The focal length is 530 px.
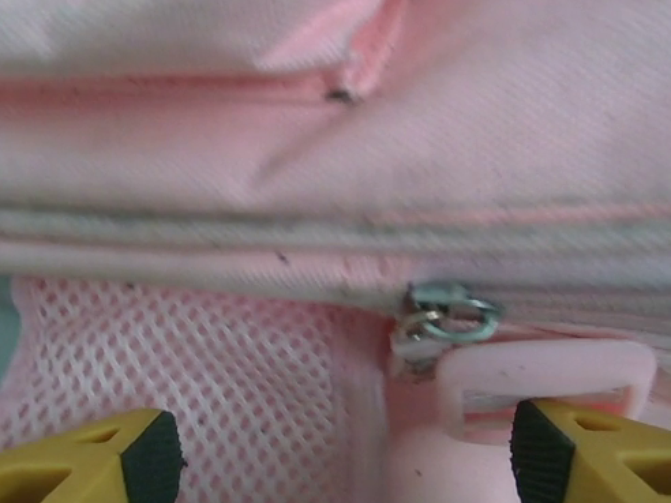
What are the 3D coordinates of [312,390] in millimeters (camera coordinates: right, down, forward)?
(-4, 27, 105)

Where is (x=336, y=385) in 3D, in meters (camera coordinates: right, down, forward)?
(0.000, 0.026, 0.105)

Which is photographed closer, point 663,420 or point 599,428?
point 599,428

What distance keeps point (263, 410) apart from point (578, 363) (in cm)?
5.8

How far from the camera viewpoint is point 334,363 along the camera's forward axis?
0.345ft

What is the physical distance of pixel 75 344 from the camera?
0.105m

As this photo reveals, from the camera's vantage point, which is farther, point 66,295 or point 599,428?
point 66,295

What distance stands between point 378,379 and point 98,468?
5.2 centimetres

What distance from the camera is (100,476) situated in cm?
6.9

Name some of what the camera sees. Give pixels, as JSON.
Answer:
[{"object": "metal zipper ring", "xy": [453, 314]}, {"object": "mesh pocket", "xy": [177, 371]}]

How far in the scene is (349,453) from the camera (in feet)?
0.352

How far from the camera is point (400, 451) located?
0.108m

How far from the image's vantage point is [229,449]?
10.4cm

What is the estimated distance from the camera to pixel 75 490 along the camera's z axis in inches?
2.58

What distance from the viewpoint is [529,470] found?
0.285 feet

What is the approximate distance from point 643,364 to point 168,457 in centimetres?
8.0
